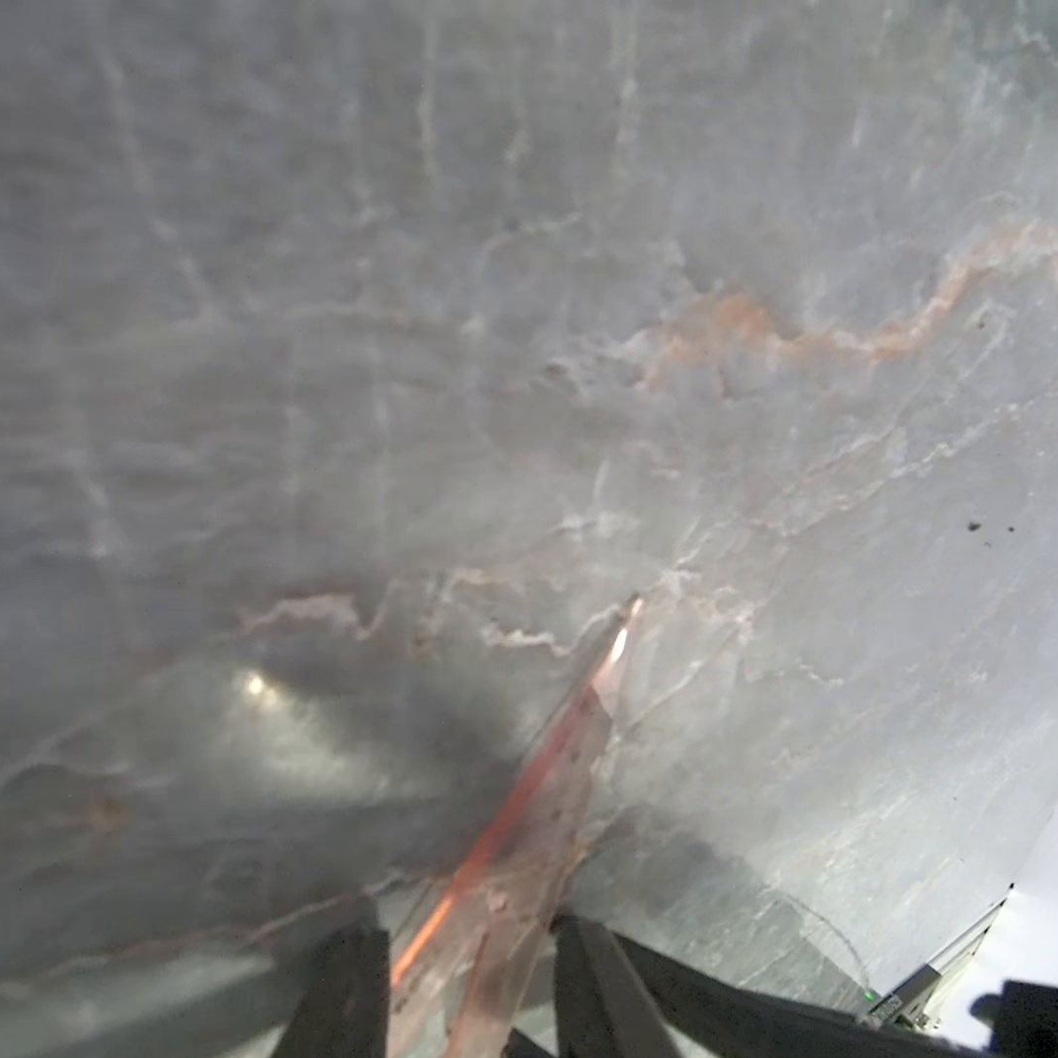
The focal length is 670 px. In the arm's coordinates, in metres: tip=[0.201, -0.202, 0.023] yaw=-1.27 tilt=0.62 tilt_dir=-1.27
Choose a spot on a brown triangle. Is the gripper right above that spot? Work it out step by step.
Brown triangle: at (540, 811)
Where the gripper would land: (425, 915)
Offset right in the picture ≈ 0.022 m
Offset up in the picture ≈ 0.008 m
Picture right, in the arm's axes = (cos(yaw), sin(yaw)) = (cos(-1.27), sin(-1.27)) = (0.296, -0.955)
Picture up, in the arm's axes = (-sin(yaw), cos(yaw)) = (0.955, 0.296)
Move = offset right * picture right + offset up * picture up = 0.022 * (0.296, -0.955) + 0.008 * (0.955, 0.296) = (0.014, -0.019) m
New position = tip + move = (0.201, -0.202) + (0.014, -0.019) = (0.215, -0.221) m
Length of the move = sqrt(0.014^2 + (-0.019)^2) = 0.024 m
Lined up (within 0.02 m)? 0.024 >= 0.02, so no
